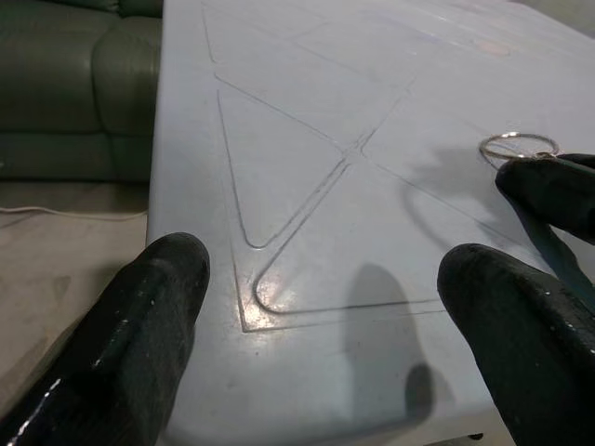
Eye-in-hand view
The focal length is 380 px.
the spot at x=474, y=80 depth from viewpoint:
35.4 cm
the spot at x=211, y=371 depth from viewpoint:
9.8 cm
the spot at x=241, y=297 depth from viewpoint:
11.8 cm
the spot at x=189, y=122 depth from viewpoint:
19.1 cm
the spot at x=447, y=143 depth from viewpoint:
23.5 cm
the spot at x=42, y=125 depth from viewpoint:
85.4 cm
